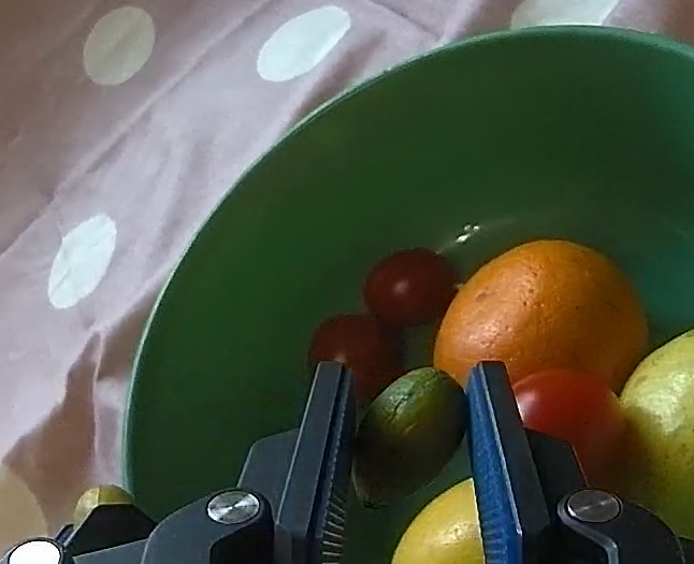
- What distance separates the brighter tomato seen at (572, 408) from the camera?
- It's about 134 mm away.
- Give the 3D distance separating the brighter tomato seen at (572, 408) and the green bowl seen at (631, 121).
- The distance is about 93 mm.
- The point at (669, 6) — depth?
- 244 mm, roughly.
- Depth estimate for the green bowl seen at (631, 121), please.
- Roughly 178 mm.
- Depth of the point at (118, 323) from the viewer?
- Roughly 287 mm from the viewpoint.
- In this picture, how far from the camera is the point at (80, 452)?
- 282 mm.
- Say whether the point at (417, 59) sits closer to the lens than the point at (70, 328) does.
- Yes
